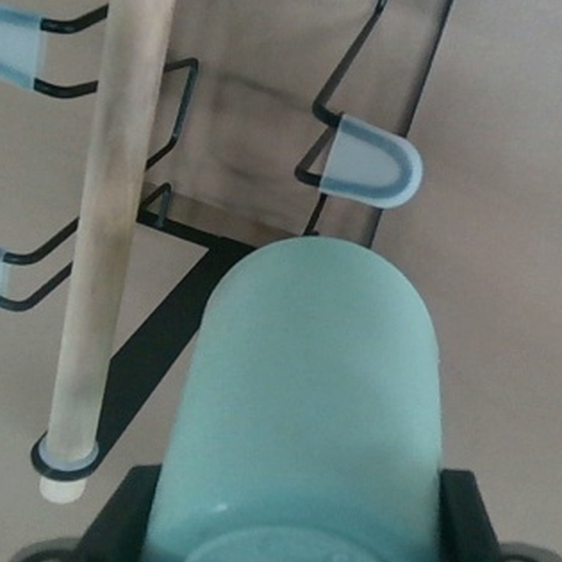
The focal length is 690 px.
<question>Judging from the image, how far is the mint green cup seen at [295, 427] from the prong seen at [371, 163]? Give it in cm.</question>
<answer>About 7.4 cm</answer>
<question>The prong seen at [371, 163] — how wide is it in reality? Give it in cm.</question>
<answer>About 2.4 cm</answer>
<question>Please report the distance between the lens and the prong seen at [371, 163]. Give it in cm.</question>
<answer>About 17.7 cm</answer>
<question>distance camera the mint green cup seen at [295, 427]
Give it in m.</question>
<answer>About 0.132 m</answer>
